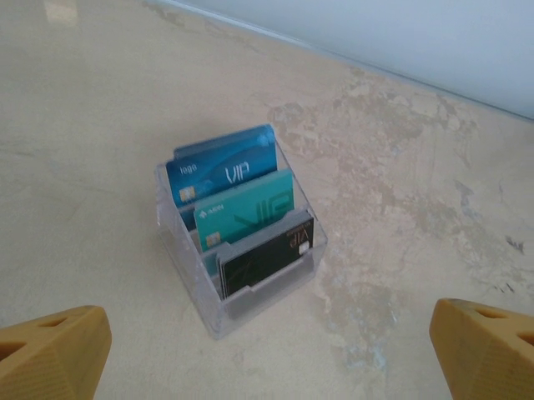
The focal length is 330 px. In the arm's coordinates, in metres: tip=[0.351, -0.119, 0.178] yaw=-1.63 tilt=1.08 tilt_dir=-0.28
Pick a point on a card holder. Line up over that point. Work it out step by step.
Card holder: at (223, 316)
Where the gripper would land: (178, 368)
Offset right in the picture ≈ 0.022 m
Offset up in the picture ≈ 0.031 m
Picture right, in the arm's axes = (cos(yaw), sin(yaw)) = (cos(-1.63), sin(-1.63)) = (-0.059, -0.998)
Picture up, in the arm's axes = (-sin(yaw), cos(yaw)) = (0.998, -0.059)
Move = offset right × picture right + offset up × picture up = 0.022 × (-0.059, -0.998) + 0.031 × (0.998, -0.059) = (0.030, -0.024) m
Target = tip + move = (0.351, -0.119) + (0.030, -0.024) = (0.381, -0.143) m
Length of the move = √(0.030² + (-0.024)²) = 0.038 m
Already lined up (within 0.02 m)? 0.038 ≥ 0.02, so no
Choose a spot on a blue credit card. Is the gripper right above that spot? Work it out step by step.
Blue credit card: at (236, 212)
Where the gripper would land: (178, 368)
Offset right in the picture ≈ 0.019 m
Offset up in the picture ≈ 0.097 m
Picture right, in the arm's axes = (cos(yaw), sin(yaw)) = (cos(-1.63), sin(-1.63)) = (-0.059, -0.998)
Picture up, in the arm's axes = (-sin(yaw), cos(yaw)) = (0.998, -0.059)
Move = offset right × picture right + offset up × picture up = 0.019 × (-0.059, -0.998) + 0.097 × (0.998, -0.059) = (0.096, -0.025) m
Target = tip + move = (0.351, -0.119) + (0.096, -0.025) = (0.447, -0.144) m
Length of the move = √(0.096² + (-0.025)²) = 0.099 m
Lined up (within 0.02 m)? 0.099 ≥ 0.02, so no
